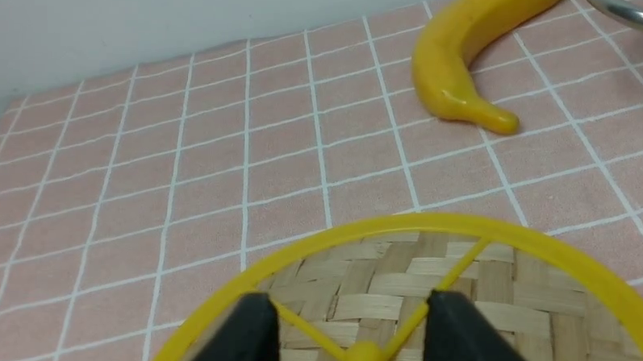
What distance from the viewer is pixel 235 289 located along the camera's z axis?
0.33 m

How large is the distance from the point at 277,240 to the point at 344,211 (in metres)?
0.04

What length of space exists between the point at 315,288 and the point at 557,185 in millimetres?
128

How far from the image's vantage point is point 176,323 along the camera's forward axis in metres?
0.33

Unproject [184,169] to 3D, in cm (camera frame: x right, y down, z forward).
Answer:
(-8.1, -0.6, 42.9)

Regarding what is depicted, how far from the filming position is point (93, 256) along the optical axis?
1.262 ft

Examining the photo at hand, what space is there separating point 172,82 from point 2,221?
0.499 ft

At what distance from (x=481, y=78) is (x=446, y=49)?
0.097ft

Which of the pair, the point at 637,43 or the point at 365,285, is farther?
the point at 637,43

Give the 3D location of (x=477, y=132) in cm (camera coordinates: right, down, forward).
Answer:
(8.4, -2.6, 39.3)

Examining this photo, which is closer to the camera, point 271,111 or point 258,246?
point 258,246

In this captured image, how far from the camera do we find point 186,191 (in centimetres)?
41.2

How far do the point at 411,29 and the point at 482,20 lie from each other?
2.68 inches

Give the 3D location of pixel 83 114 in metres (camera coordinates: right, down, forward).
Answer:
(-0.166, -0.047, 0.512)

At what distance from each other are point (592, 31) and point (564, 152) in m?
0.12

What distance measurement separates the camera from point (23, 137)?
50.3cm

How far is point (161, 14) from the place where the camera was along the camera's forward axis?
527 mm

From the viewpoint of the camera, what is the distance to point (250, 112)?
18.24 inches

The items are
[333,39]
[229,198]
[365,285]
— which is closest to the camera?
[365,285]

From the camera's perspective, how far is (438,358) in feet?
0.34

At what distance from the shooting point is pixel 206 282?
0.35 metres

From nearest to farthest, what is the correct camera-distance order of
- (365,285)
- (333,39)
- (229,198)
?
(365,285) < (229,198) < (333,39)

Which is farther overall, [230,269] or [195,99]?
[195,99]
